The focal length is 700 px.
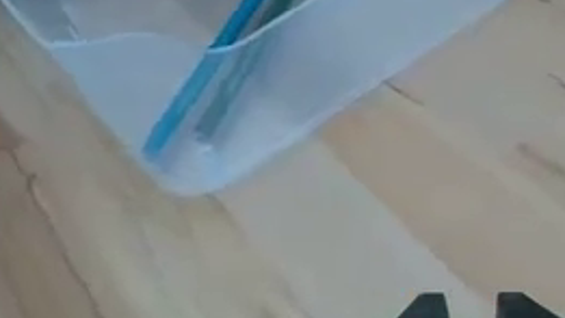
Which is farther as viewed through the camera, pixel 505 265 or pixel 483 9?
pixel 483 9

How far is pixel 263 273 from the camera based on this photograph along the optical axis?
0.788ft

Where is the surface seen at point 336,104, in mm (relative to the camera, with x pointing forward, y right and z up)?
(280, 22, 21)

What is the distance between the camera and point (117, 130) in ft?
0.815

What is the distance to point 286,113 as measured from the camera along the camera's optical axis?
10.51 inches

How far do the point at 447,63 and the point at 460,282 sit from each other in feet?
0.343

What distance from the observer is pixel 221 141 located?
258 mm

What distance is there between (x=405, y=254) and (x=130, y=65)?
0.104 meters

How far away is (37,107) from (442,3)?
0.183m

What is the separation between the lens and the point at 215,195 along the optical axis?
27.0 centimetres

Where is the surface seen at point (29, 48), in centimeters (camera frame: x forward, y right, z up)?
(36.6, -11.9, 5.2)

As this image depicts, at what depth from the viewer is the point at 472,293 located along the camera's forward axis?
213mm

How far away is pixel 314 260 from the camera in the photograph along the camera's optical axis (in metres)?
0.238

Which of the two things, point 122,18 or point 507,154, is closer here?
point 507,154

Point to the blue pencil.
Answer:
[230, 29]

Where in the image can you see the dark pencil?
[276, 20]

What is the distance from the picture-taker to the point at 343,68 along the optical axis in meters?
0.266

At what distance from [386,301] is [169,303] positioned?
74 mm

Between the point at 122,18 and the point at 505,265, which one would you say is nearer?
the point at 505,265
